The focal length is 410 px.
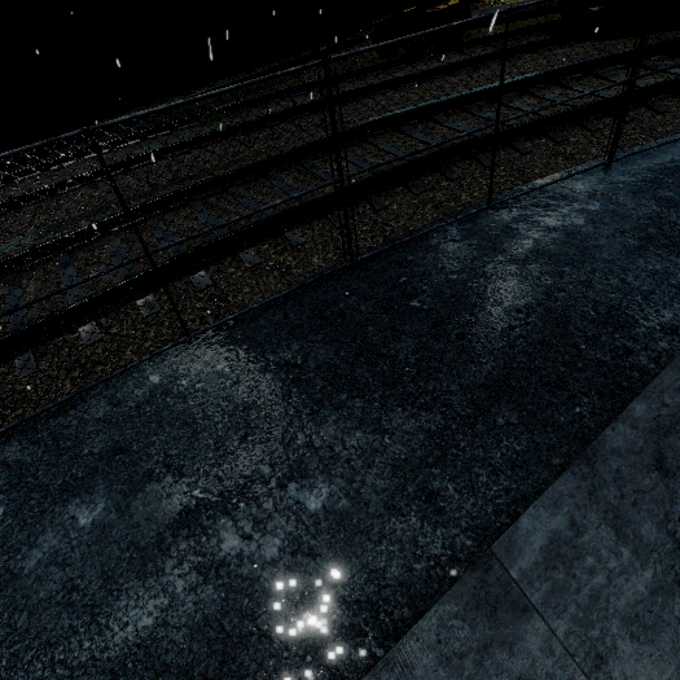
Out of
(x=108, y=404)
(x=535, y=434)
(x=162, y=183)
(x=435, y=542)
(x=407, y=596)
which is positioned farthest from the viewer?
(x=162, y=183)

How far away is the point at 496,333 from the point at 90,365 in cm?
392

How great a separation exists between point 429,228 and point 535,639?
401 centimetres

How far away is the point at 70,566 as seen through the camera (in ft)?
8.98

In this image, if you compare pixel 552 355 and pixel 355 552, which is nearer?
pixel 355 552

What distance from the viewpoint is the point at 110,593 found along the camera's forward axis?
8.52 feet

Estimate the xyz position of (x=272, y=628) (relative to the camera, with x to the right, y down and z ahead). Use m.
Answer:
(-0.39, 1.63, 2.45)

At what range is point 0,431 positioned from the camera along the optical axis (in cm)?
354

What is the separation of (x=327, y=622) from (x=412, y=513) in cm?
80

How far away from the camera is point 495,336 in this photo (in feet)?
12.3

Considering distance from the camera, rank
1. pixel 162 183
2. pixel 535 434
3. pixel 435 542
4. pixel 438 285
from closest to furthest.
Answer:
pixel 435 542 → pixel 535 434 → pixel 438 285 → pixel 162 183

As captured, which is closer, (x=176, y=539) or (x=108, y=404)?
(x=176, y=539)

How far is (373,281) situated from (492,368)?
1.61 metres

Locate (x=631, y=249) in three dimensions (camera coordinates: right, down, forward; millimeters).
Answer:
(3119, -993, 4598)

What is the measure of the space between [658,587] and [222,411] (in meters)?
2.92

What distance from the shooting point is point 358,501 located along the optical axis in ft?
9.41

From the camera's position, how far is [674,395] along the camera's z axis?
9.58 ft

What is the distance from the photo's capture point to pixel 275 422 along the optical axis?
3.36m

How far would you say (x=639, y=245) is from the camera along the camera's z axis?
4.64 m

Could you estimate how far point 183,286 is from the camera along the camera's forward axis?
473 cm

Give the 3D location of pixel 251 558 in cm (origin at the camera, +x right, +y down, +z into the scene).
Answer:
(-56, 135, 265)

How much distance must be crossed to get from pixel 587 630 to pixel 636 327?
2614mm

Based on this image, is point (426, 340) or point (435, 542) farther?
point (426, 340)
